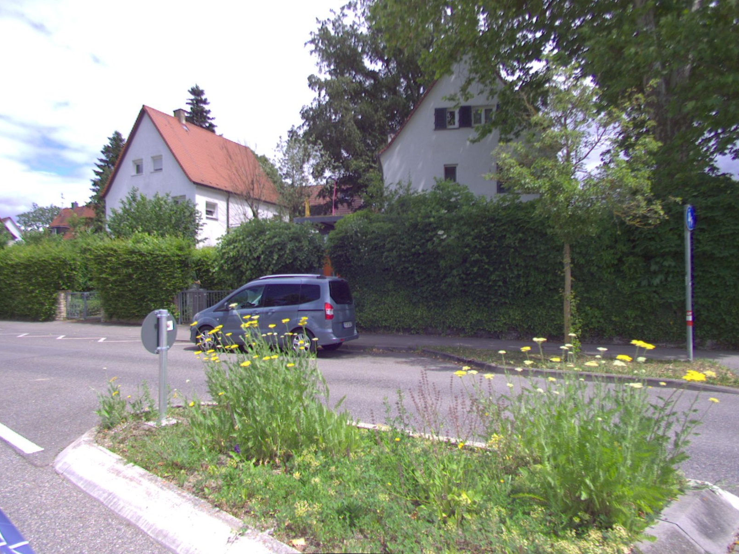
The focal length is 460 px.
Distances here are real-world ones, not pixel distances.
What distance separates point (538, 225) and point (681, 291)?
3.17 m

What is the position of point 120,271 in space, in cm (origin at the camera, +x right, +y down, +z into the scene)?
(-940, -22, 1695)

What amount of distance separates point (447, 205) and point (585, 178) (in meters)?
4.32

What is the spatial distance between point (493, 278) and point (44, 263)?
18.2 metres

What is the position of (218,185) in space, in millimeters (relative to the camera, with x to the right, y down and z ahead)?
(-9074, -5329, 27153)

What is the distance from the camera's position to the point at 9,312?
20.0m

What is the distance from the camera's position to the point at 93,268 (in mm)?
20633

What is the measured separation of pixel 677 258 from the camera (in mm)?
10205

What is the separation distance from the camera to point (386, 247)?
12.7 metres

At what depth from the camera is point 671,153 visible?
1344 centimetres

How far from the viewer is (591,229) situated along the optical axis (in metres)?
8.11

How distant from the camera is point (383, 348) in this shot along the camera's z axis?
1097cm

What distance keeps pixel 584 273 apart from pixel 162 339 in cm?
1195

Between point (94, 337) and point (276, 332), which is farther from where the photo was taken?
point (94, 337)

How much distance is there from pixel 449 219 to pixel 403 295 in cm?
236

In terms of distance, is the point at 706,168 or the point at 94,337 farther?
the point at 94,337

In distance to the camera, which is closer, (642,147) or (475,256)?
(642,147)

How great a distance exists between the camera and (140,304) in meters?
16.7

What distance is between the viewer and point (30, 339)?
13.8 meters

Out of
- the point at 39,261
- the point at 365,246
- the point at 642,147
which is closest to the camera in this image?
the point at 642,147

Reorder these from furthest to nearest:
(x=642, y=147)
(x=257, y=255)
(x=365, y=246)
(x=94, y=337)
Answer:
(x=94, y=337) → (x=257, y=255) → (x=365, y=246) → (x=642, y=147)

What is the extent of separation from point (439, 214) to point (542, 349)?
4001mm

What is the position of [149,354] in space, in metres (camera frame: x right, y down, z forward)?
(-5.04, 1.73, 10.32)
